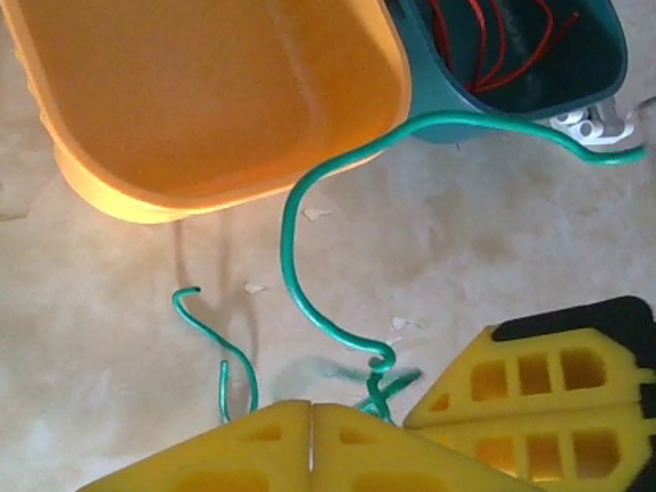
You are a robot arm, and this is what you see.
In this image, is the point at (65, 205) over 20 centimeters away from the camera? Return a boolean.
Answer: true
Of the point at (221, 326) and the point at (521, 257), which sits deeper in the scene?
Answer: the point at (521, 257)
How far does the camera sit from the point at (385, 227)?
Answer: approx. 34.2 centimeters
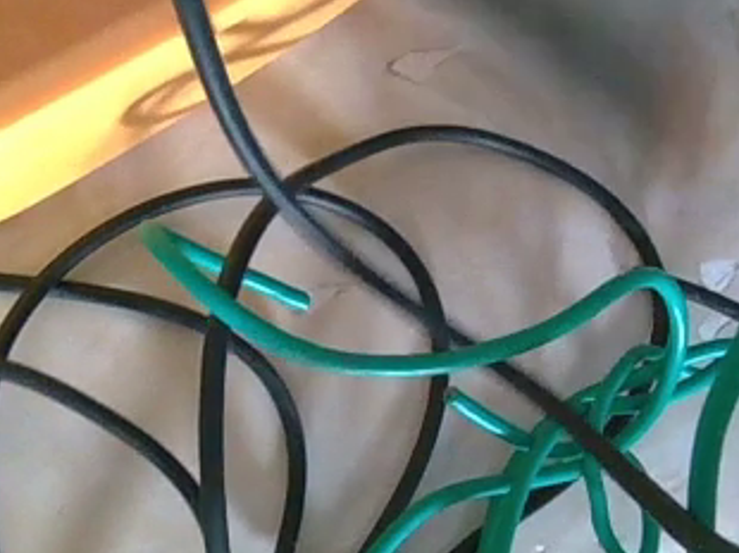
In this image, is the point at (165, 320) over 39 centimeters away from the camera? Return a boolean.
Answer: false
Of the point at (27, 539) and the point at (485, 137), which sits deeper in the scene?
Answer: the point at (485, 137)
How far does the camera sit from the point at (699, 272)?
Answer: approx. 18.7 centimeters
